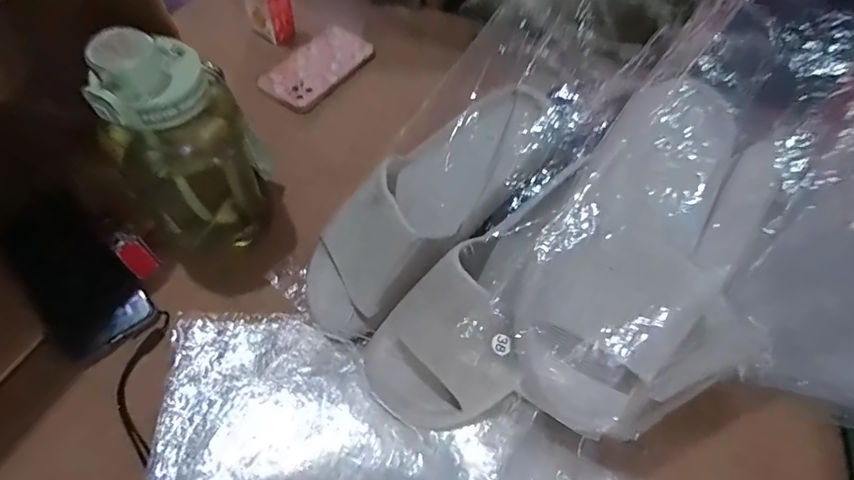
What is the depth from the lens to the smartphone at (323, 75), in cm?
64.1
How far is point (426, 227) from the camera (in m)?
0.379
